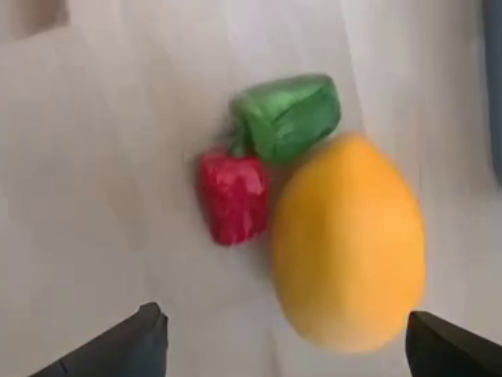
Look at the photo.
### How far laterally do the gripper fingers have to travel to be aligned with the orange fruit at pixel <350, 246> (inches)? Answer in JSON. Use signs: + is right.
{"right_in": 0.7}

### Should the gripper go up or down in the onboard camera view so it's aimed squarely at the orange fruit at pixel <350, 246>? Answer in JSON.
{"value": "up"}

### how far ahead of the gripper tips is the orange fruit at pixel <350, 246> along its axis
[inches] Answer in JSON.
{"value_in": 1.0}

